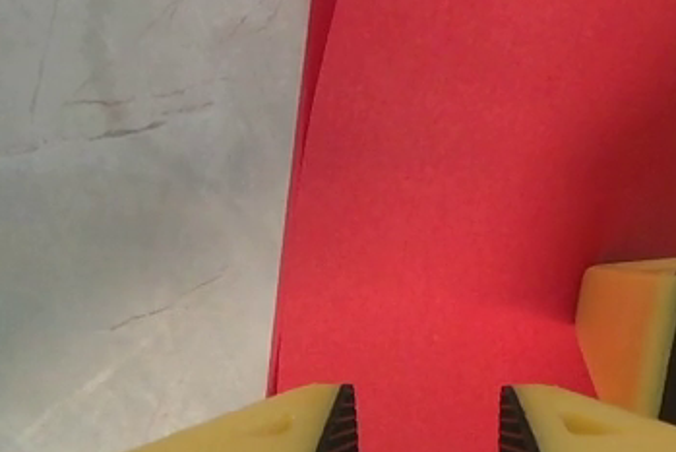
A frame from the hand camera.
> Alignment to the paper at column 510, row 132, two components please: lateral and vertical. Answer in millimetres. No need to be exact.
16 right, 9 up
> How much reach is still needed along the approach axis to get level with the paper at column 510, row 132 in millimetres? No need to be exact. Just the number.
63
